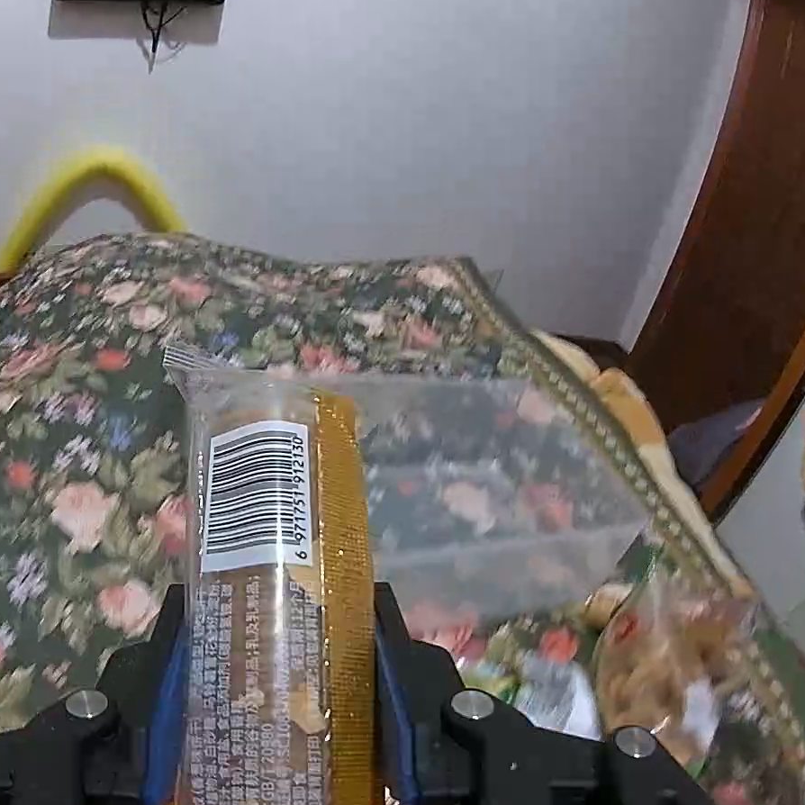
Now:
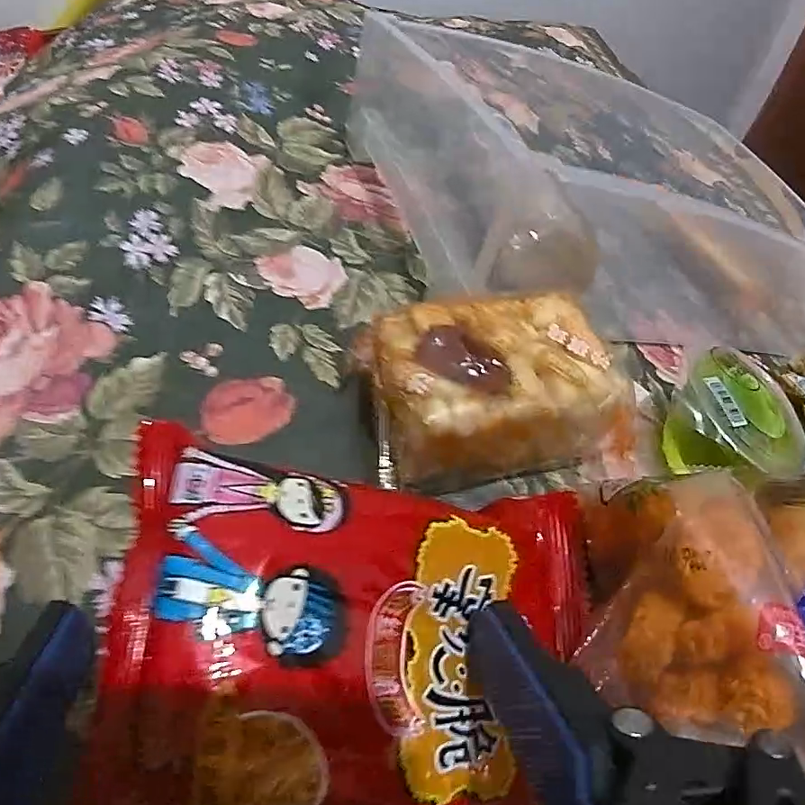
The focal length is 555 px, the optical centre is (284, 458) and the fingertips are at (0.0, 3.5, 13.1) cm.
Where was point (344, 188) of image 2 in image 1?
[173, 522]
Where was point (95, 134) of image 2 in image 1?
out of view
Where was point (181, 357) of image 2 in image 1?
[43, 671]
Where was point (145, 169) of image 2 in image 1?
[28, 515]
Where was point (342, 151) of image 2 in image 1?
[180, 480]
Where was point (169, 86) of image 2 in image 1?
[51, 426]
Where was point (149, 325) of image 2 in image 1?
[24, 645]
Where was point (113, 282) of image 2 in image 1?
[4, 610]
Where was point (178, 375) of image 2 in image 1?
[40, 684]
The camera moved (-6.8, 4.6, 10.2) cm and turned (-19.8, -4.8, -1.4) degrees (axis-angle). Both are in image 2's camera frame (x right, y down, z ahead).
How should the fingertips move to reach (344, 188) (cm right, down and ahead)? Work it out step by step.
Match in image 1: (173, 522)
Lens distortion: too large to triangulate
Depth ≈ 23.3 cm
Right of the camera ≈ 2.8 cm
Down from the camera ≈ -12.4 cm
Offset = (right, down, depth) - fingertips = (2.8, -12.4, 23.3) - (0.0, 3.5, 13.1) = (2.8, -15.9, 10.2) cm
Between the fingers? no
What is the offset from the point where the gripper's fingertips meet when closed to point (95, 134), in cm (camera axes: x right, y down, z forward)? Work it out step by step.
Match in image 1: out of view, so can't triangulate
Depth ≈ 20.7 cm
Right of the camera ≈ -8.4 cm
Down from the camera ≈ -14.5 cm
Offset = (right, down, depth) - fingertips = (-8.4, -14.5, 20.7) - (0.0, 3.5, 13.1) = (-8.4, -18.0, 7.6) cm
Between the fingers? no
